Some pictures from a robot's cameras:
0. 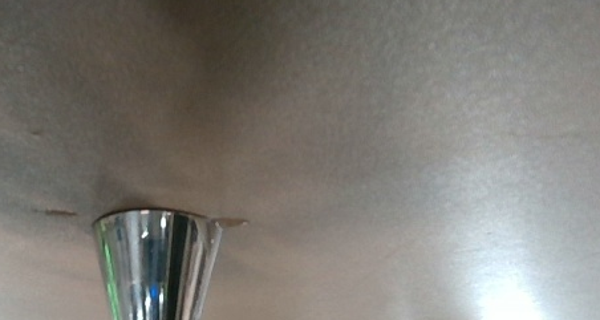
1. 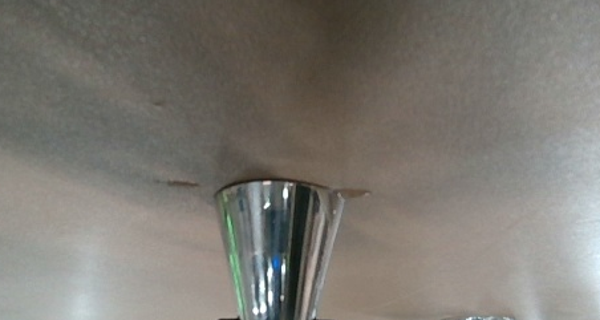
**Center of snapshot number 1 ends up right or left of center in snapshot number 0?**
Left.

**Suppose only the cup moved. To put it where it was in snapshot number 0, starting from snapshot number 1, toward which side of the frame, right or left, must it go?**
Left.

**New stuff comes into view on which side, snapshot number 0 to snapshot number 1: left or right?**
Left.

